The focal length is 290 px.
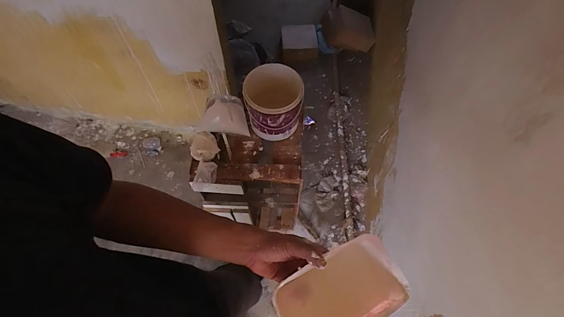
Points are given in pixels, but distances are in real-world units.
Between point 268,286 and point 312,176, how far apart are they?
605 millimetres

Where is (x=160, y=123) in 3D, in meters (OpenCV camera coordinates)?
(-0.687, -0.198, 1.615)

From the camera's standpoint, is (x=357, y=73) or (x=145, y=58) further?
(x=357, y=73)

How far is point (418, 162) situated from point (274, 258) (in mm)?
627

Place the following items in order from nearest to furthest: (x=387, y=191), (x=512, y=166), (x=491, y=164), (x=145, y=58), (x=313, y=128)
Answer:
(x=512, y=166)
(x=491, y=164)
(x=387, y=191)
(x=145, y=58)
(x=313, y=128)

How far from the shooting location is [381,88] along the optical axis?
1.466m

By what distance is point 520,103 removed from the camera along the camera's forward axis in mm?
484

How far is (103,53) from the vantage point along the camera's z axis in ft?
4.143

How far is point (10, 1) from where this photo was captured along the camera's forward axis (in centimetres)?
109.7

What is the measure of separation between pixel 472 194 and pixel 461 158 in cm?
8.8

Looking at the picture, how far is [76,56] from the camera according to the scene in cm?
128.0

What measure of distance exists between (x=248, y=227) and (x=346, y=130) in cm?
137.1

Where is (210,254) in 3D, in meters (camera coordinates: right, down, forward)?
(-0.107, 0.145, 0.431)

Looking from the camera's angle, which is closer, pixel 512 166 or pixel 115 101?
pixel 512 166

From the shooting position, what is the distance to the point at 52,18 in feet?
3.740

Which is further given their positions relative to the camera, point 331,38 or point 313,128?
point 331,38

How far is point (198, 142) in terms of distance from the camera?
0.965 m

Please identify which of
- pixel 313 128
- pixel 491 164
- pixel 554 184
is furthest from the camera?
pixel 313 128

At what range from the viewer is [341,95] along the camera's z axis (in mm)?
1845

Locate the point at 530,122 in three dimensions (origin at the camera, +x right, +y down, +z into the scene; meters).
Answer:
(0.399, -0.059, 0.458)

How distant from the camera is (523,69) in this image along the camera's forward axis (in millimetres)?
493

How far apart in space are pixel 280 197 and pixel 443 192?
1.864 feet

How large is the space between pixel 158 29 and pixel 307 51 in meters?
1.066
